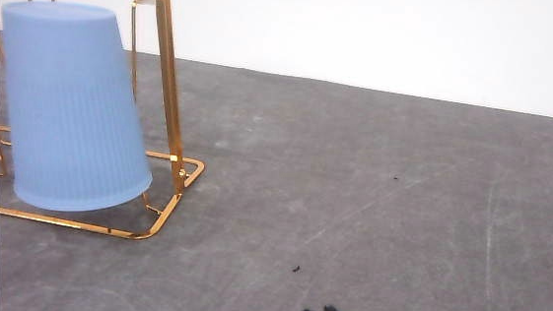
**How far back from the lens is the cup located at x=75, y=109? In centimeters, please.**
About 24.8 cm

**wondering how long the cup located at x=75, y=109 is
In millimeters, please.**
About 117 mm

